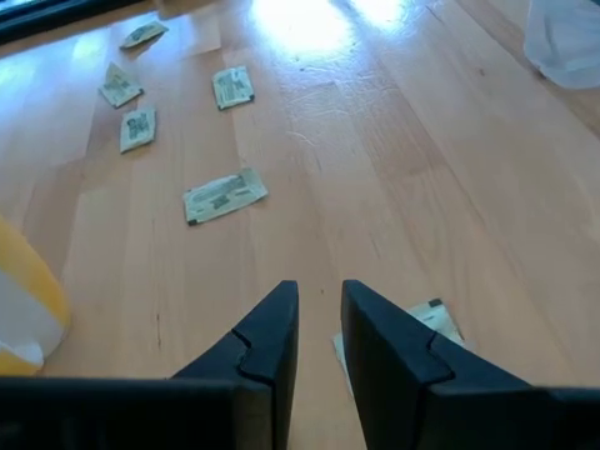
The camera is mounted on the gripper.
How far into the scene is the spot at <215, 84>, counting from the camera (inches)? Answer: The camera is 15.4 in from the spot at <215, 84>.
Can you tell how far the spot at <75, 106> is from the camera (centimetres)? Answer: It's 41.2 cm away.
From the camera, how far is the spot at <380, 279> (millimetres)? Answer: The depth is 240 mm.
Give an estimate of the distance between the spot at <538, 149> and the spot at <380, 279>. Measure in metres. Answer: About 0.145 m, straight-line.
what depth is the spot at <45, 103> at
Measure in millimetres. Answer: Roughly 428 mm.
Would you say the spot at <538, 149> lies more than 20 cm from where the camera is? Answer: yep
